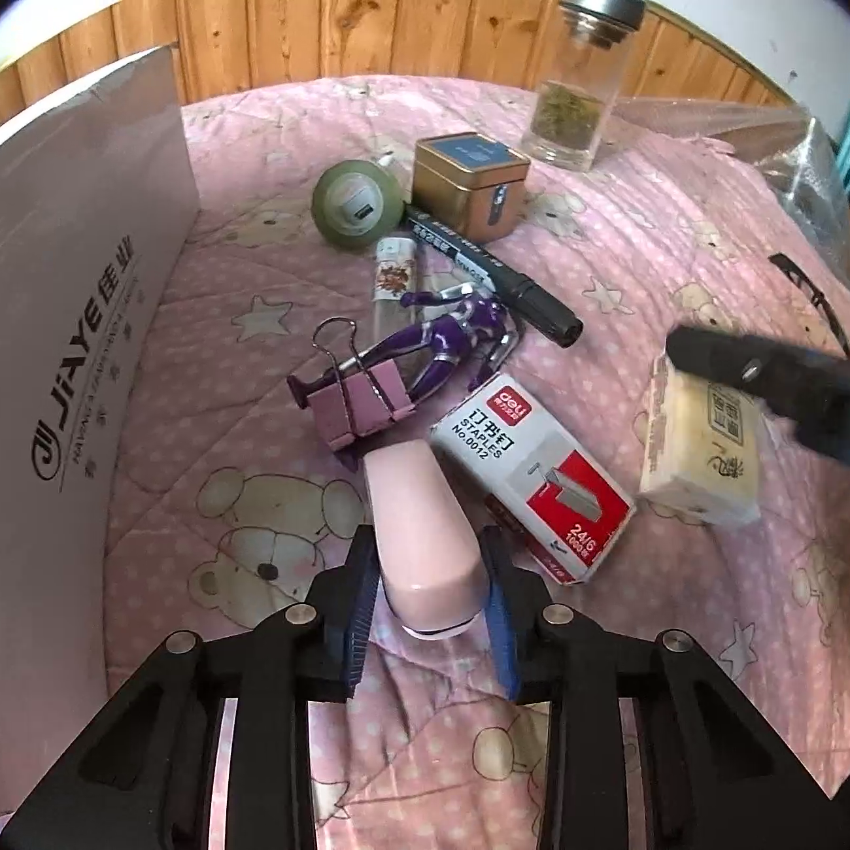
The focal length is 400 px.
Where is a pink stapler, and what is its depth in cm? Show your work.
Position in the image: (420, 524)
Opposite edges: (378, 552), (471, 527)
Size in the image = sqrt((471 - 378)^2 + (552 - 527)^2) = 96 px
True size ≈ 2.5 cm
Depth = focal length * true size / size in the image = 400 * 2.5 / 96 = 10.4 cm
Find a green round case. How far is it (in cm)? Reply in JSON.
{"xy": [358, 203], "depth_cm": 16.3}
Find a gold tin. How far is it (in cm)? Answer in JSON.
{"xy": [469, 180], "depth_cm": 16.4}
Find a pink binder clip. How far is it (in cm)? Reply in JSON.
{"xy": [358, 406], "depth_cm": 14.0}
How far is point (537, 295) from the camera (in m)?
0.166
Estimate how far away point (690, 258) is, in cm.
23.5
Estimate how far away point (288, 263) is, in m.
0.179
